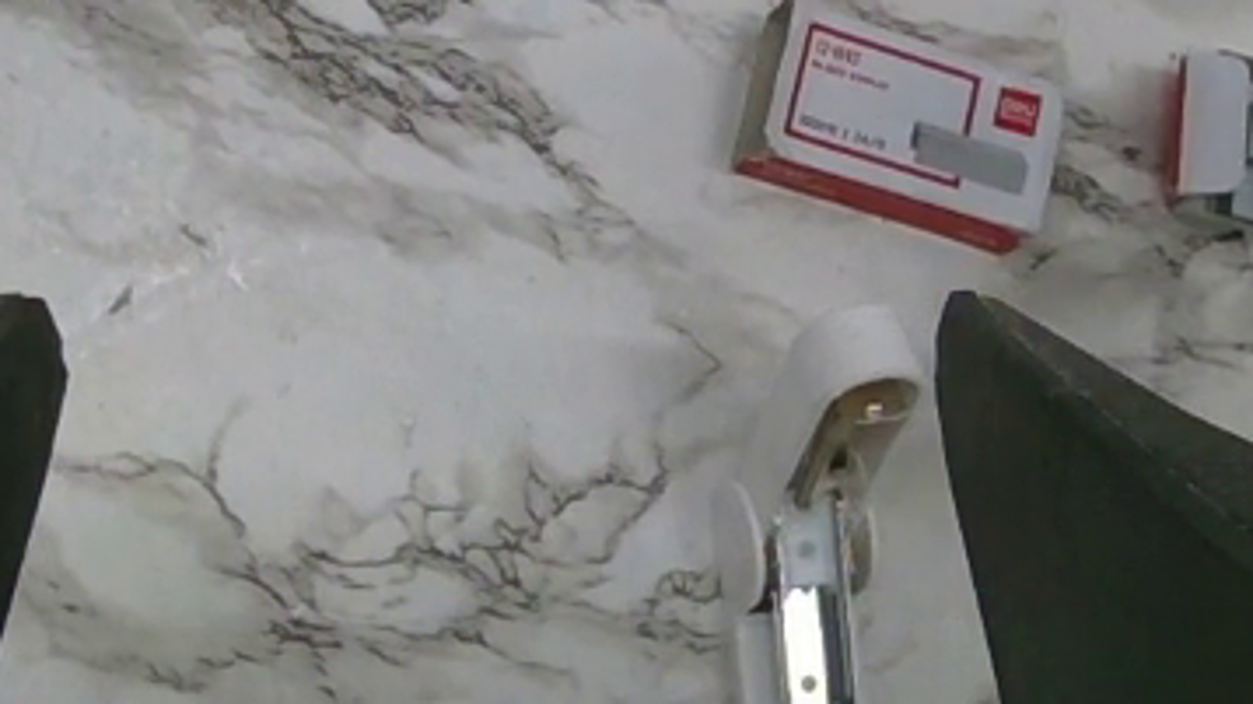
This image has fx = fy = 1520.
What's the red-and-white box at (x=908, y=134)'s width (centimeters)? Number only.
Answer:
3.9
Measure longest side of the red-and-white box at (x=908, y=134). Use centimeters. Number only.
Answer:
7.1
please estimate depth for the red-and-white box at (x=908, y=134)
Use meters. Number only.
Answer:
0.336
